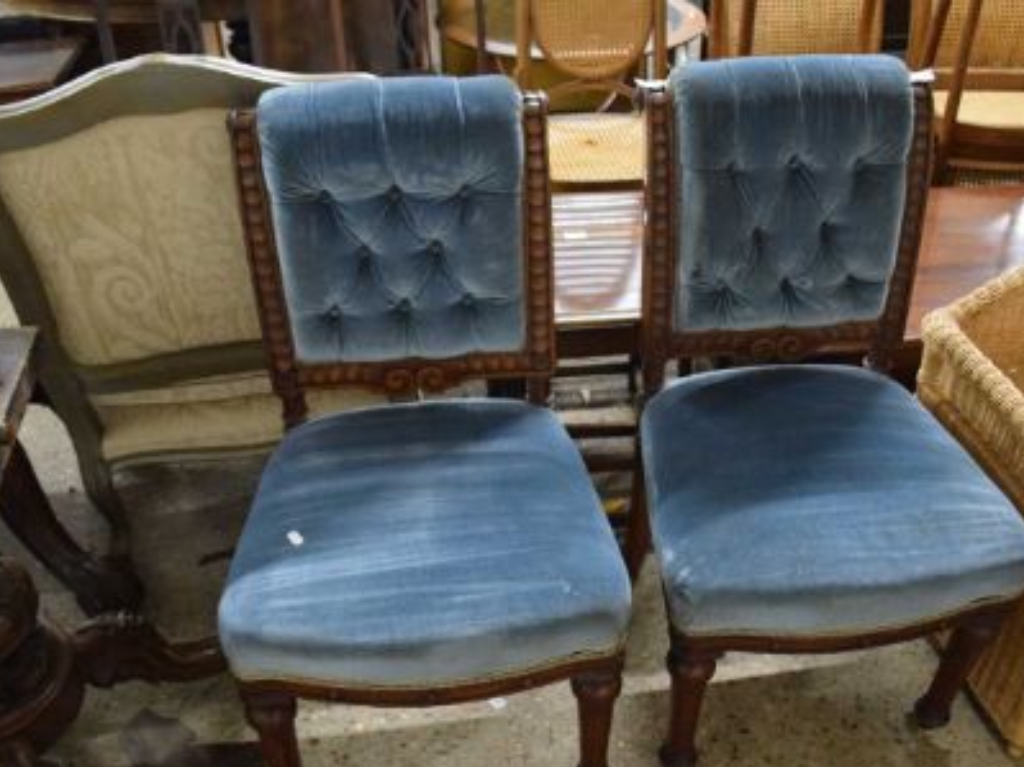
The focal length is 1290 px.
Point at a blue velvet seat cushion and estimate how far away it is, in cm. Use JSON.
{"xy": [424, 550], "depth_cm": 152.6}
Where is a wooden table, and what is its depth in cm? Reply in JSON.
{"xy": [940, 278], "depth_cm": 200.5}
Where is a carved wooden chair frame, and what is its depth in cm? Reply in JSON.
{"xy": [409, 386], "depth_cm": 176.2}
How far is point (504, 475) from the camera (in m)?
1.637
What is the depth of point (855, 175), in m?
1.692
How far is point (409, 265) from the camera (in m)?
1.670
